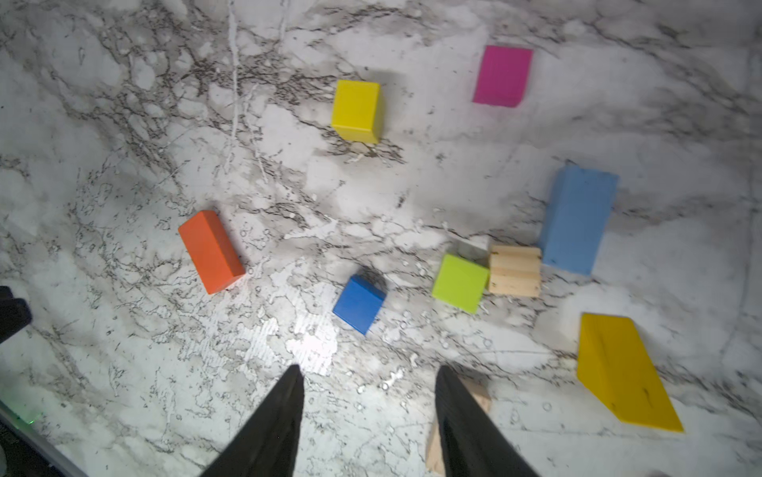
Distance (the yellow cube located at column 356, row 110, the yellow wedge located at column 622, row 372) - 216 millimetres
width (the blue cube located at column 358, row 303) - 29 millimetres
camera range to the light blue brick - 164 millimetres
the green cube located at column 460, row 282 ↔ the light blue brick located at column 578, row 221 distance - 79 millimetres
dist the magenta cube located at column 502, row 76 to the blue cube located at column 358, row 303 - 172 millimetres
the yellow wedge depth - 151 millimetres
